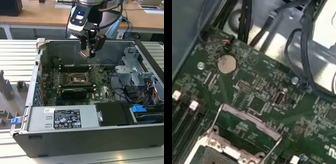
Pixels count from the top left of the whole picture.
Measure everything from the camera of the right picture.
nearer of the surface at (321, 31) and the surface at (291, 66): The surface at (321, 31)
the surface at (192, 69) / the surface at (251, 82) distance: 6.5 centimeters
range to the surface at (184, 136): 31.0 centimeters
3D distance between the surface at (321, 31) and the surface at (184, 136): 17.0 centimeters
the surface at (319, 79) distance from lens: 34.2 centimeters
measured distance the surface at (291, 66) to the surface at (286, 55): 2.2 centimeters
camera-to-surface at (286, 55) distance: 33.8 centimeters
